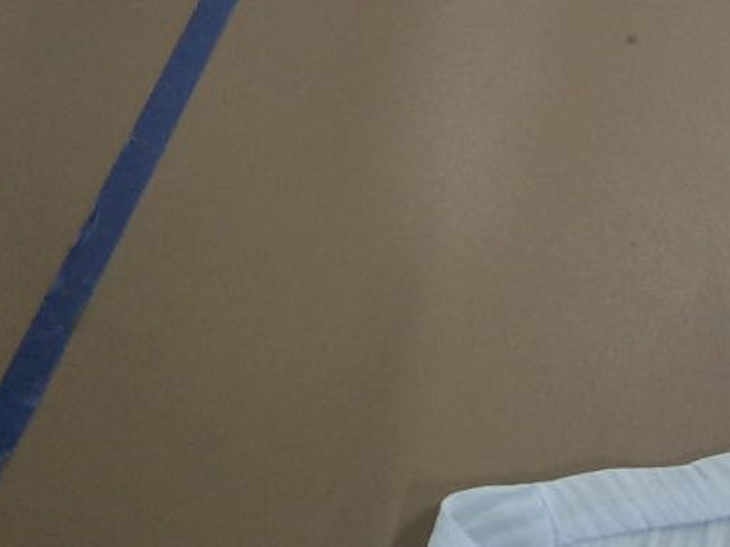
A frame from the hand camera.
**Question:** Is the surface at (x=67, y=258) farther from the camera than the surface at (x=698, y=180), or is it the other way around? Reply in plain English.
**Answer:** The farther one is the surface at (x=698, y=180).

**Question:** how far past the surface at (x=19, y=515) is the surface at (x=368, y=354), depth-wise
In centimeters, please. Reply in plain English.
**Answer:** Around 2.9 centimetres, I think.

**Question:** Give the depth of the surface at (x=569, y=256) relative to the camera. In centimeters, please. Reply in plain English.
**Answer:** Somewhere near 23.8 centimetres.

